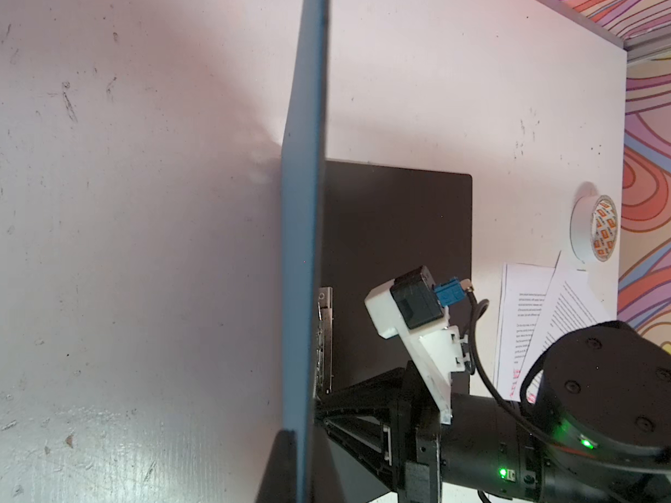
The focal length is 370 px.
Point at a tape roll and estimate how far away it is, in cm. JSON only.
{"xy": [596, 221], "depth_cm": 54.4}
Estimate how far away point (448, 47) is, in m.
0.395
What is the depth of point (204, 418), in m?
0.276
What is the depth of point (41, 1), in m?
0.218
